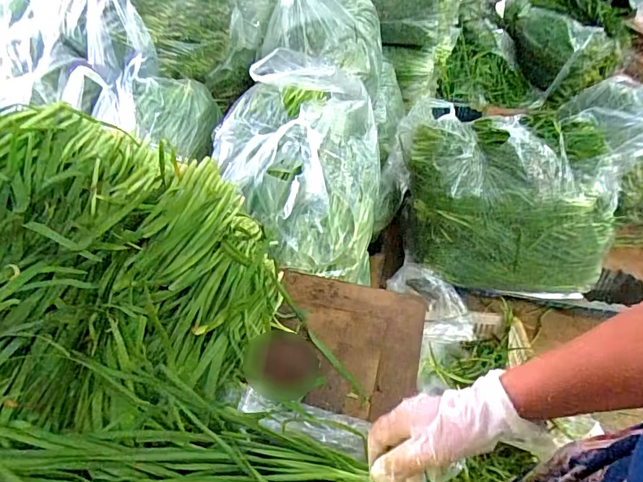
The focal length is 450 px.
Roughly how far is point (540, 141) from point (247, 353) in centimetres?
96.8

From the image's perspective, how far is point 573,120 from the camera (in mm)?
1208

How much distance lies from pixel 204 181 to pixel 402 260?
100.3 centimetres

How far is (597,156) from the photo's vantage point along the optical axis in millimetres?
1094

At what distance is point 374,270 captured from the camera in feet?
5.01

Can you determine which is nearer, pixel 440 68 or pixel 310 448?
pixel 310 448

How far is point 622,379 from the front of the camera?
13.60 inches

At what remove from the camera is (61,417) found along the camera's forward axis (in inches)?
17.30

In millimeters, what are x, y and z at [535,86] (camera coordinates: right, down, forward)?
(981, -710, 2062)

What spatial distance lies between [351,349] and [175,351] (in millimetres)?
219

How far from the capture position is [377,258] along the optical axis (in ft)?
4.85

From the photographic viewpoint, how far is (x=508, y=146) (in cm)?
116.0

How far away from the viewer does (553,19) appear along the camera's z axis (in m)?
2.01

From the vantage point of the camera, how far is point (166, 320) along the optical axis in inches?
19.39

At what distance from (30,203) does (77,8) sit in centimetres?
72.1

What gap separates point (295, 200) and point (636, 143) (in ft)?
2.88

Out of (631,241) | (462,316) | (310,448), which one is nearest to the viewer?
(310,448)

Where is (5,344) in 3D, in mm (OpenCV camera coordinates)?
(-287, 94, 409)

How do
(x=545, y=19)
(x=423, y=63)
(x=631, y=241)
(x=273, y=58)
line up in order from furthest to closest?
(x=545, y=19) → (x=423, y=63) → (x=631, y=241) → (x=273, y=58)

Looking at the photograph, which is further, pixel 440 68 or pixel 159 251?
pixel 440 68

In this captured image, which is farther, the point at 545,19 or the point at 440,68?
the point at 545,19

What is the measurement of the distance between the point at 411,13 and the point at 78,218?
1345 millimetres

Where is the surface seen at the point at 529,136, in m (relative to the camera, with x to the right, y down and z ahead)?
(0.539, -0.272, 1.166)
